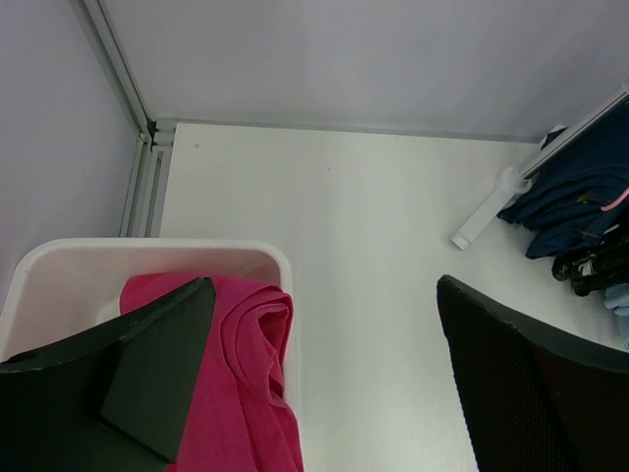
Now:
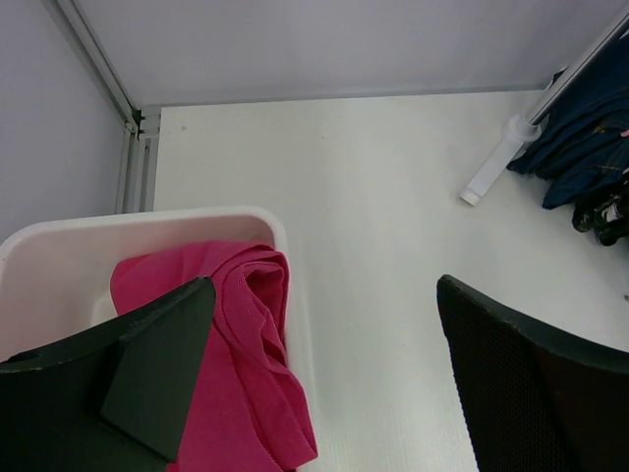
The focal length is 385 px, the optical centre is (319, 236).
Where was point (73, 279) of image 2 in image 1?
[82, 289]
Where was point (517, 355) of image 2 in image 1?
on the gripper
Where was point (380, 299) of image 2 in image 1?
[369, 330]
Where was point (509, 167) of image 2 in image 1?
[499, 215]
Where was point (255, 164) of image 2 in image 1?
[261, 189]
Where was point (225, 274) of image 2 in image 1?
[239, 315]
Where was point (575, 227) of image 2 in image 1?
[554, 275]
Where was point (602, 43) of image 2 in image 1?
[592, 119]
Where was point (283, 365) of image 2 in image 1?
[282, 398]
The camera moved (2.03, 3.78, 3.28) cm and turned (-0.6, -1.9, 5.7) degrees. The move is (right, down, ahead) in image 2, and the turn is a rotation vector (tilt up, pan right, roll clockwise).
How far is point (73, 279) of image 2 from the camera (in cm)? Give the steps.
Same point in image 1: (82, 289)
Lens distortion: small
Corrected for the turn = (82, 289) rotated by (0.6, 1.9, -5.7) degrees = (106, 306)
Shift in x = 106 - 73 = 33 px
Pixels from centre = 106 - 319 = -213 px
Depth = (focal length · move right - pixels from centre · move ahead) / shift = (385 · 2.03 - (-213) · 3.28) / 33 = (781.55 - (-698.64)) / 33 = 1480.19 / 33 = 44.9 cm
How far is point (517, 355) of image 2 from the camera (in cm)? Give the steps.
Same point in image 1: it moves with the camera, so can't triangulate
Depth ≈ 8.6 cm
